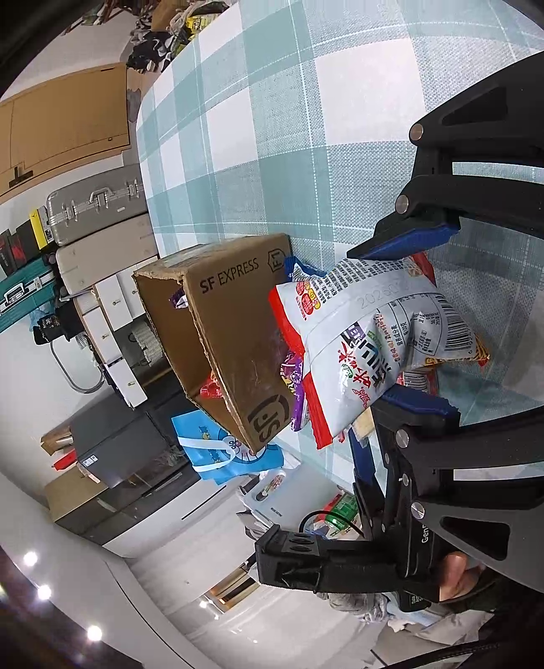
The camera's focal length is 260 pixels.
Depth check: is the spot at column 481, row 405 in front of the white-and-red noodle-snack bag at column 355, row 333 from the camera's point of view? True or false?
False
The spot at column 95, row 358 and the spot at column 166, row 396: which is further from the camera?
The spot at column 166, row 396
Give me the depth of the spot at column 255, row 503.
About 68.2 centimetres
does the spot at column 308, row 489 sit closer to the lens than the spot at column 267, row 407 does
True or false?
False
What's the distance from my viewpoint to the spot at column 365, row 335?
About 9.4 centimetres
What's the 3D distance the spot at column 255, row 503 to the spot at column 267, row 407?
About 64.8 centimetres
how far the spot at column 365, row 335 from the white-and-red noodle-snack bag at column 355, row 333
About 0.4 centimetres
